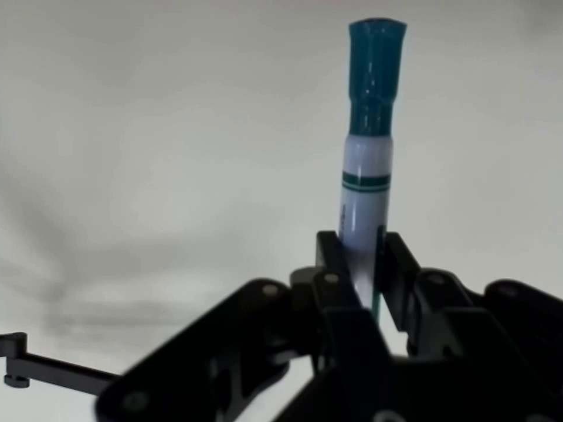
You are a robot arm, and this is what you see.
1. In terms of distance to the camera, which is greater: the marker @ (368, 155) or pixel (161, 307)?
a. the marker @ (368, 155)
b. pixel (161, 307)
b
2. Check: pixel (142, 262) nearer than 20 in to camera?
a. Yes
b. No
b
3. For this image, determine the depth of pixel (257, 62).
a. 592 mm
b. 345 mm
a
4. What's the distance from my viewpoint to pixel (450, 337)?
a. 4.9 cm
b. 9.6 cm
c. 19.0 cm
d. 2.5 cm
b
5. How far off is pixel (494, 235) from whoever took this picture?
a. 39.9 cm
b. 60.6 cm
b
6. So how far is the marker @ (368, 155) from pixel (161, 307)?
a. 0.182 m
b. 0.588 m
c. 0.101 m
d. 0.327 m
b
